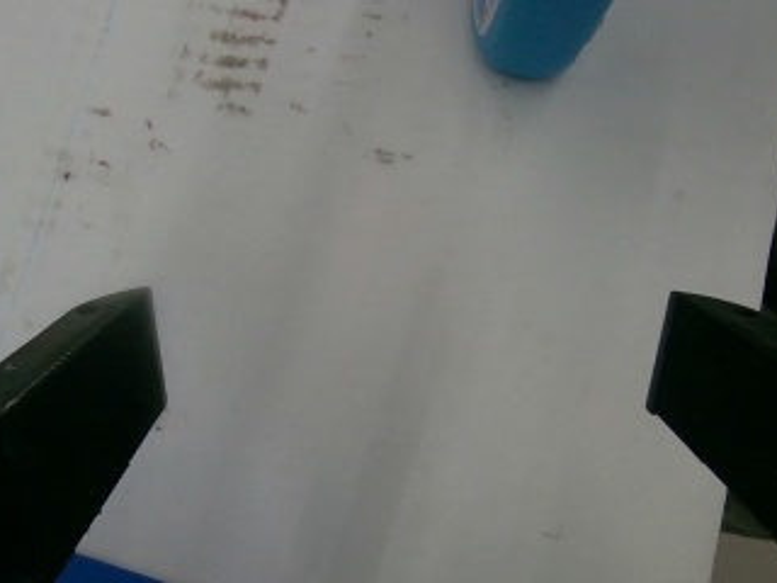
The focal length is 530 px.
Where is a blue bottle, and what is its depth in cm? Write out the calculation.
Position in the image: (535, 32)
Edges: (479, 40), (588, 40)
Span in pixels = 588 − 479 = 109 px
Real span ≈ 4.1 cm
Distance = focal length × real span / span in pixels = 530 × 4.1 / 109 = 19.9 cm
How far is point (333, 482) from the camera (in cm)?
20.7
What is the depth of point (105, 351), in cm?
8.0
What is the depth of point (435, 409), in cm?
21.0
